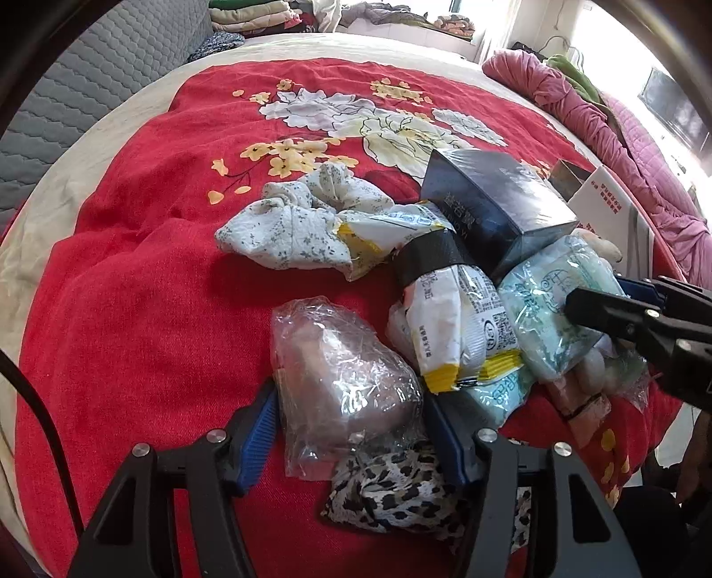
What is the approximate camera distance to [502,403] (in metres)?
0.097

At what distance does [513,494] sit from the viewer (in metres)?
0.048

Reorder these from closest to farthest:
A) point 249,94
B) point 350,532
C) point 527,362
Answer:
1. point 350,532
2. point 527,362
3. point 249,94

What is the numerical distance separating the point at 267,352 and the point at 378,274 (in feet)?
0.231

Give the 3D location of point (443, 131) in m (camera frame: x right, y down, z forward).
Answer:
(0.110, -0.218, 0.267)

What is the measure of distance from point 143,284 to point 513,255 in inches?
7.43

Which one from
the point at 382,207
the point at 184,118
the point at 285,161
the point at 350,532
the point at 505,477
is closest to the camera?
the point at 505,477

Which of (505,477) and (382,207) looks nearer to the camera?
(505,477)

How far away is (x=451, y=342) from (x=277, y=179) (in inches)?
6.36

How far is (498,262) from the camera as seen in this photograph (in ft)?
0.392

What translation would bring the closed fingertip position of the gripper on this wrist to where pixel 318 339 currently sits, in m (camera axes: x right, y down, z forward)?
(-0.012, -0.024, -0.033)

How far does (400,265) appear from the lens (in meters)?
0.122

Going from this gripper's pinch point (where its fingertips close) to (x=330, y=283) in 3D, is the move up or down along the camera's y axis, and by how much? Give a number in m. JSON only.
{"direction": "up", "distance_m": 0.048}

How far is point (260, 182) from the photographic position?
173 millimetres

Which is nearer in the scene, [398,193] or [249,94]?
[398,193]

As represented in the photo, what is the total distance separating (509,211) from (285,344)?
11.6cm

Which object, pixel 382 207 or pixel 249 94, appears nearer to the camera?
pixel 382 207

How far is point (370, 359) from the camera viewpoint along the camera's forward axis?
0.096m

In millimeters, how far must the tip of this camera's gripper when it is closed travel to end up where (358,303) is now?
39

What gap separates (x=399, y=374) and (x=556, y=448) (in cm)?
6.3

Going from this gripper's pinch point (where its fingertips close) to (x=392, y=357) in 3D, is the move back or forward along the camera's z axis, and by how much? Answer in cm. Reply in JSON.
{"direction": "back", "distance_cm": 2.8}

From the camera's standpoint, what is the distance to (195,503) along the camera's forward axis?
46 mm

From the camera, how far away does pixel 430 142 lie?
0.230 metres

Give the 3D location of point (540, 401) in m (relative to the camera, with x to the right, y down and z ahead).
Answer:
(0.105, 0.051, 0.121)

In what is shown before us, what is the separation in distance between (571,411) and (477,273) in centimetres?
10.4

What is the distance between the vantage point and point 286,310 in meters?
0.112

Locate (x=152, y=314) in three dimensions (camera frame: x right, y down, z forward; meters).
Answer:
(-0.098, 0.002, 0.107)
